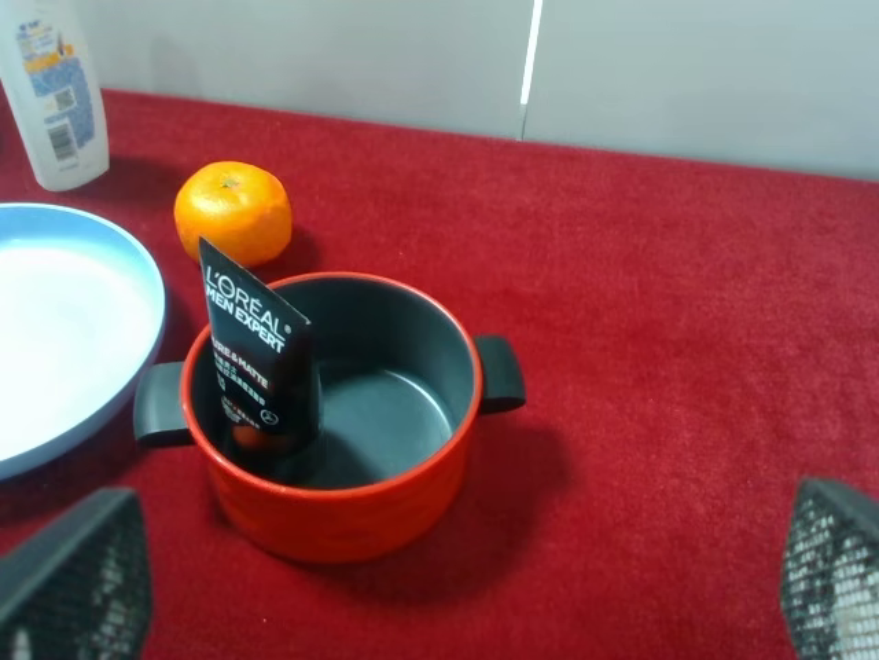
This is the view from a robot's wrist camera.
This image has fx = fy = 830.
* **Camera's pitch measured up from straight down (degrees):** 44
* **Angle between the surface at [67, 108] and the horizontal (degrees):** 90
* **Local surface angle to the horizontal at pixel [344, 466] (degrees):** 2
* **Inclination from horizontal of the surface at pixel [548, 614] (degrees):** 0
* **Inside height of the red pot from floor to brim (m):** 0.067
